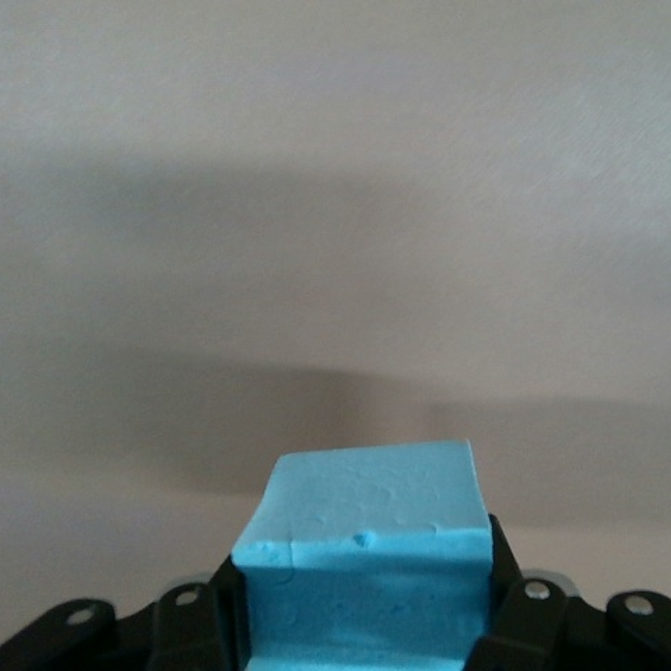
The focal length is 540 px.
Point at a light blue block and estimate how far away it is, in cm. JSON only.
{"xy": [364, 551], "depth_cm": 11.4}
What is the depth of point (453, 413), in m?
0.25
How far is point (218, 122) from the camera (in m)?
0.22
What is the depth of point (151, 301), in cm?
24.0
